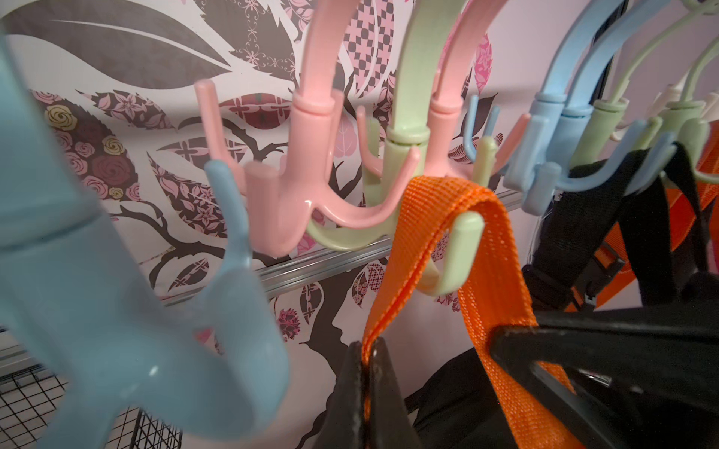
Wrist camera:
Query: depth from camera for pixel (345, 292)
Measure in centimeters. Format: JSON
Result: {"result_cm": 46.0}
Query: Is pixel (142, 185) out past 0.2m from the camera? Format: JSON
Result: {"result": true}
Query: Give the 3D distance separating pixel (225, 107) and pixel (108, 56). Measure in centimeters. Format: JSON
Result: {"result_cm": 9.5}
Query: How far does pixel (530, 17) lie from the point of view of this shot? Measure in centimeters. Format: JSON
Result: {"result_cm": 42.4}
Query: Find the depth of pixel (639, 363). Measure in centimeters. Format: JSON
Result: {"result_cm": 8.4}
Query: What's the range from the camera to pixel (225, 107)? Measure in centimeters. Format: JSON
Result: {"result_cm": 27.6}
